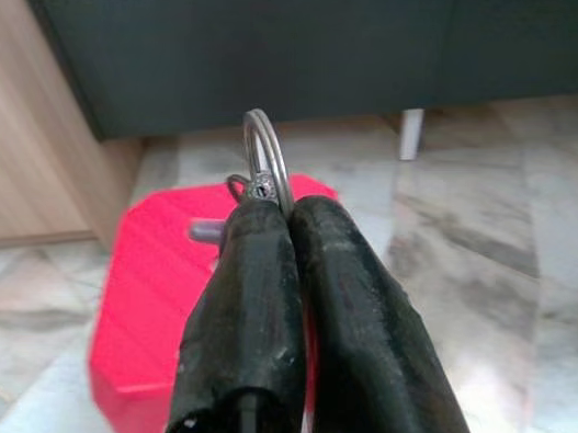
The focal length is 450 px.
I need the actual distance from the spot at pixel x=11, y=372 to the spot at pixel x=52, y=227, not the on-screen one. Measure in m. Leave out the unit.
0.328

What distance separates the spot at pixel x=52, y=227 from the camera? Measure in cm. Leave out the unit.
100.7

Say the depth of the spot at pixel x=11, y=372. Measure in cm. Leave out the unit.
88.1

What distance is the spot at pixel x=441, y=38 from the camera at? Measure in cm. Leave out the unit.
91.9

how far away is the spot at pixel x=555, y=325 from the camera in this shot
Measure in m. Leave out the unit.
0.883

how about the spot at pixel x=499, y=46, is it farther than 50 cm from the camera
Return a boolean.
true

